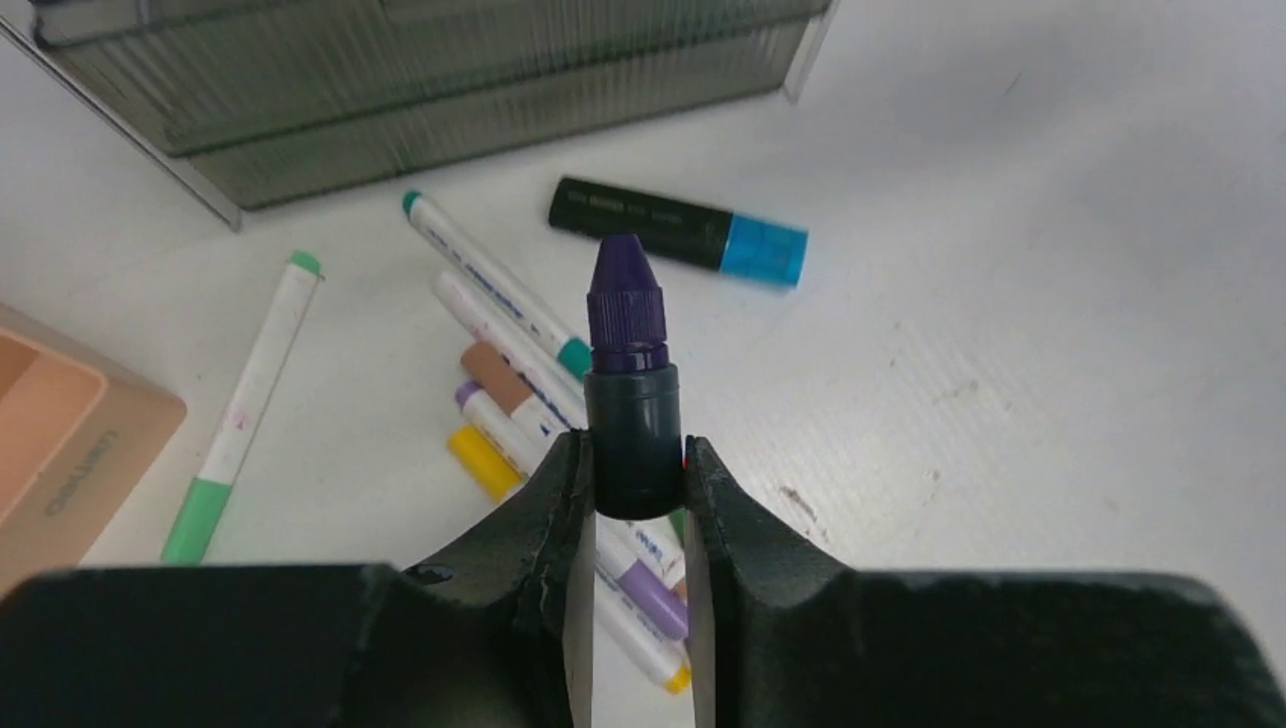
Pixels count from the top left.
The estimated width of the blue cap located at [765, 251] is 3.0 cm.
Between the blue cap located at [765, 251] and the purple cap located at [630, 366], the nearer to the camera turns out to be the purple cap.
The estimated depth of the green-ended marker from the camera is 24.2 cm.
